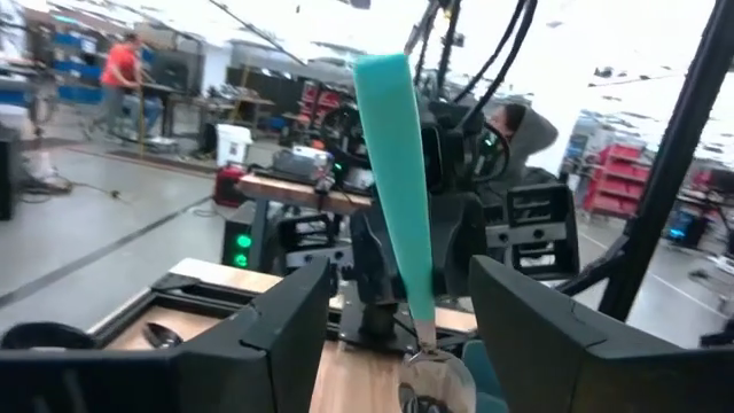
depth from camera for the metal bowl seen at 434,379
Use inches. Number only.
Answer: 6.5
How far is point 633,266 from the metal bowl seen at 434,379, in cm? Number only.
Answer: 54.2
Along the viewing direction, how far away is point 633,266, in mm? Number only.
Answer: 558
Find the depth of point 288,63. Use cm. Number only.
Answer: 479.0
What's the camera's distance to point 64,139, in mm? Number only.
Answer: 4580
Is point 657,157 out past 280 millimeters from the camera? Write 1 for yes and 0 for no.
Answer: 1
